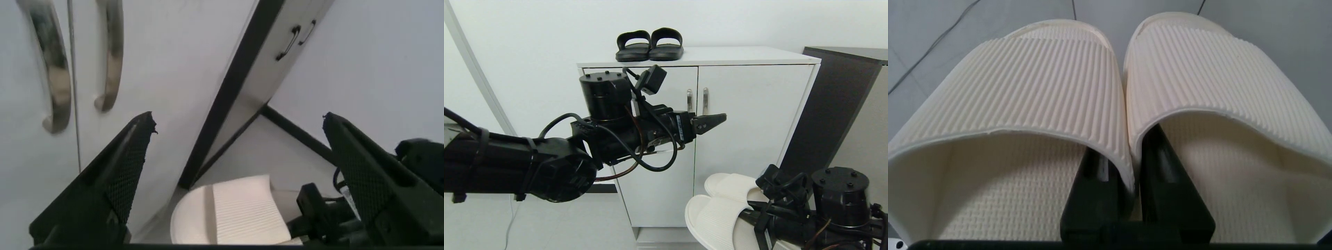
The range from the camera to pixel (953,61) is eighty centimetres.
